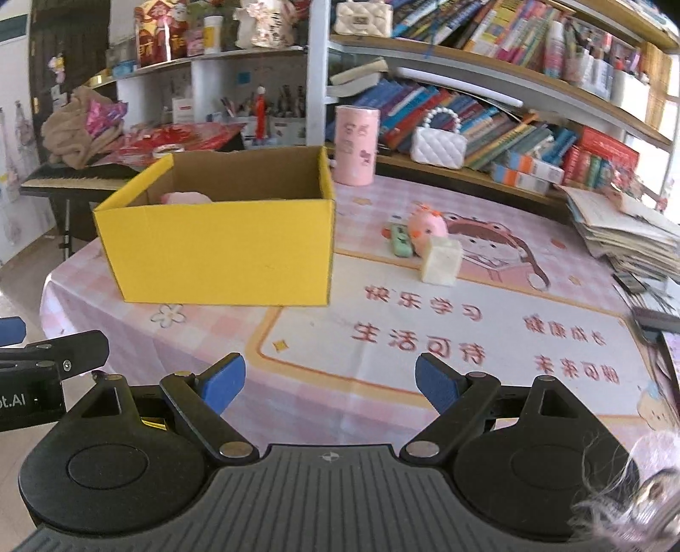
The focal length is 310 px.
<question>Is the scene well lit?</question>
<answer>Yes, it is brightly lit, with light coming in on the right.</answer>
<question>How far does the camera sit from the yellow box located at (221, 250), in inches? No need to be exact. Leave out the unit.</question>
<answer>11</answer>
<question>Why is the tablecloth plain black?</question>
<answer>It isn't black; it is a pink and white checked cloth with cartoon pictures and writing.</answer>
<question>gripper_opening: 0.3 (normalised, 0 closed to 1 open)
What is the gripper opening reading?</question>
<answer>0.3 (normalised)</answer>
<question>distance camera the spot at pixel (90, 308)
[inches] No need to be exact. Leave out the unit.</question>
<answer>12</answer>
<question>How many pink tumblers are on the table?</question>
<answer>There is one pink tumbler on the table.</answer>
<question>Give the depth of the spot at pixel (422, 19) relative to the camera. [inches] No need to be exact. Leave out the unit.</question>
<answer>20</answer>
